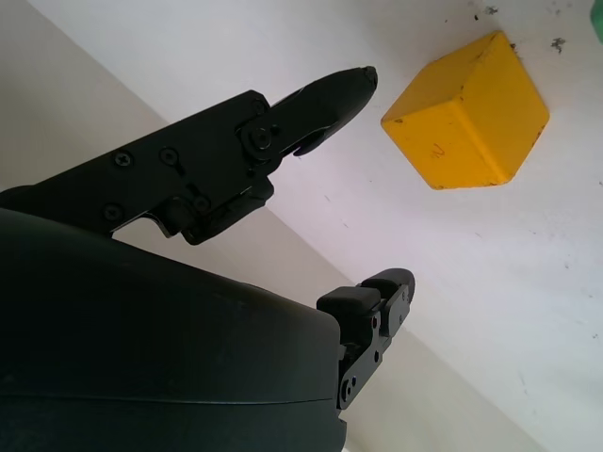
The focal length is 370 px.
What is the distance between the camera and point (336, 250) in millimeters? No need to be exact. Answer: 591 millimeters
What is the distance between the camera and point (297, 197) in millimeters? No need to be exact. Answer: 512 millimeters
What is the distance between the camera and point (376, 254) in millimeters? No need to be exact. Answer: 494 millimeters
